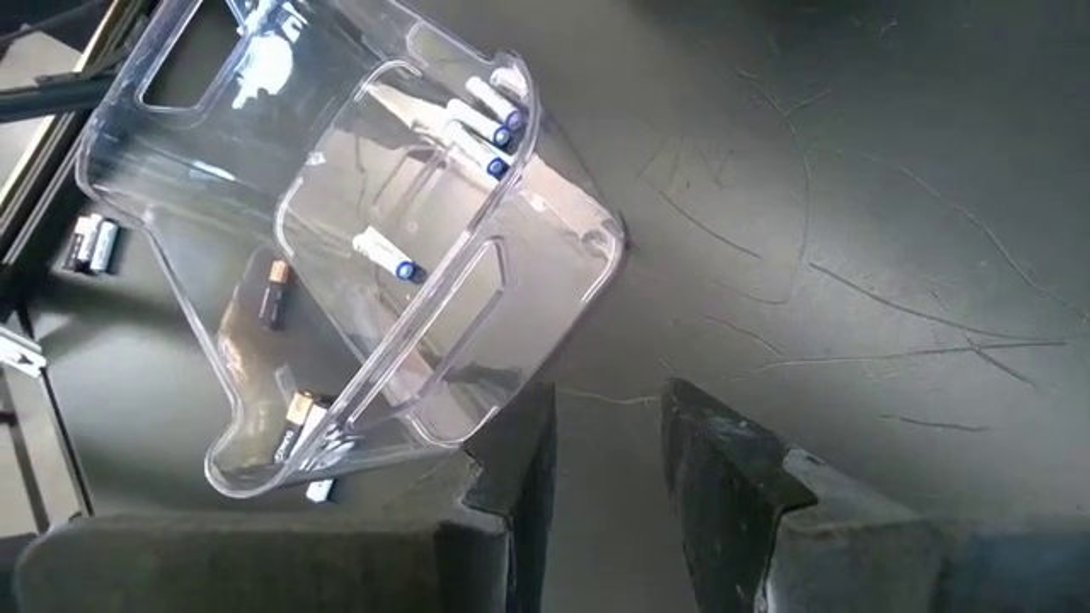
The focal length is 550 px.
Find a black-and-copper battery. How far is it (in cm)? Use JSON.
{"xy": [269, 312], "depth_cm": 34.3}
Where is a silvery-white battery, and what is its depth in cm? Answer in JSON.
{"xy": [108, 229], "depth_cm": 46.6}
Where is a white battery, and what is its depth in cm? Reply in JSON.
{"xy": [501, 108], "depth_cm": 29.2}
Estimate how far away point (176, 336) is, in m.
0.397
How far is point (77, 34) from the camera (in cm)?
63.5
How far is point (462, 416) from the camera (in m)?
0.267
